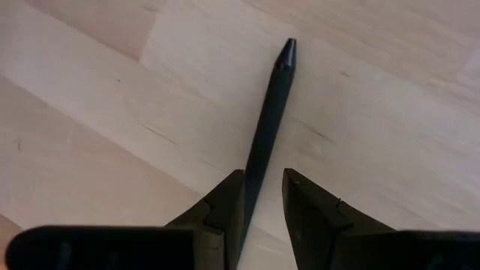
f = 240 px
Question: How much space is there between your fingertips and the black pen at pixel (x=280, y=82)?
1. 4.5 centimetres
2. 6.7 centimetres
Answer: 1. 4.5 centimetres

